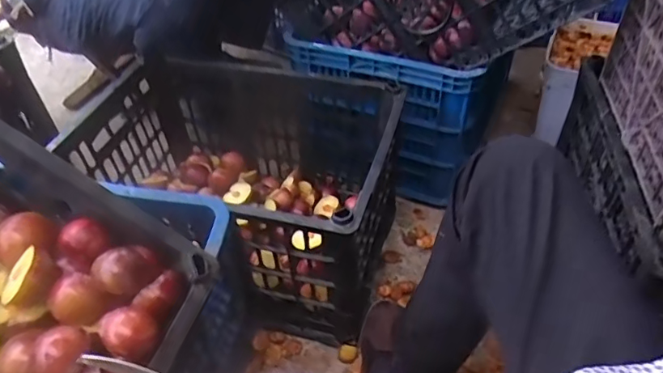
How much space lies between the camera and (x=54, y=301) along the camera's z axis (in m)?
0.431

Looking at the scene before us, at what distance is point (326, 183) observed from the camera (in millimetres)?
1068

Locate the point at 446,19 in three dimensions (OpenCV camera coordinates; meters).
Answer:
(0.187, -0.272, 0.820)

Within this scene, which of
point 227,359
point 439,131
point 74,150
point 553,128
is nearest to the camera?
point 227,359

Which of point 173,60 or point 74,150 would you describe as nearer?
point 74,150

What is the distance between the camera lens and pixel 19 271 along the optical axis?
43.2 cm

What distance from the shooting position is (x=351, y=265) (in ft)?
2.318

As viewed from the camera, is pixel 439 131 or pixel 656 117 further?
pixel 439 131

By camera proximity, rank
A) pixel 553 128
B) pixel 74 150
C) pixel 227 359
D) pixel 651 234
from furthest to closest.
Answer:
pixel 553 128 > pixel 74 150 > pixel 227 359 > pixel 651 234

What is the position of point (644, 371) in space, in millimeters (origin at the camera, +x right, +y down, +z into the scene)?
(214, 127, 344)

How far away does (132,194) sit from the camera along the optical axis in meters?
0.640

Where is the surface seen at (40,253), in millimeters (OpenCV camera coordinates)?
(-249, 57, 435)

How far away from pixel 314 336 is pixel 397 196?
35.3 centimetres

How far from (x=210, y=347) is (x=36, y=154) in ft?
1.014

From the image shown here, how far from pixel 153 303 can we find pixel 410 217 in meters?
0.652

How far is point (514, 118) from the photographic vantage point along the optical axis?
1313 millimetres

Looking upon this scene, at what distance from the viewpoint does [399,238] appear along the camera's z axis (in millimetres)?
989

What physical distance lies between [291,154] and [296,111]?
4.50 inches

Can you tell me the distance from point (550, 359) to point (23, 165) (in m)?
0.541

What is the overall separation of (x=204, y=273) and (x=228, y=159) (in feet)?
1.895

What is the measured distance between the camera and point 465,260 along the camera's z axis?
52.3cm

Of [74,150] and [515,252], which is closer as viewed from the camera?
[515,252]

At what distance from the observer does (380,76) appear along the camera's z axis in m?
0.875
